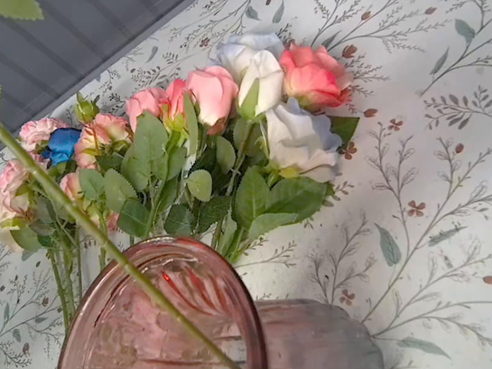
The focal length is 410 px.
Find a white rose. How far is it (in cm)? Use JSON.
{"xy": [300, 137], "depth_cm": 34.6}
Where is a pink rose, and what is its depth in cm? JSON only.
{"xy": [317, 81], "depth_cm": 36.9}
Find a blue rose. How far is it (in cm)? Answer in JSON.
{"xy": [59, 153], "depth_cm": 52.8}
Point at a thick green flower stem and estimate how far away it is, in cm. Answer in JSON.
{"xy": [157, 296], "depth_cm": 17.7}
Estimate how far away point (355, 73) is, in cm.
41.2
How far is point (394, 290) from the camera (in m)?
0.32
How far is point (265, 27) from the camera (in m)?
0.50
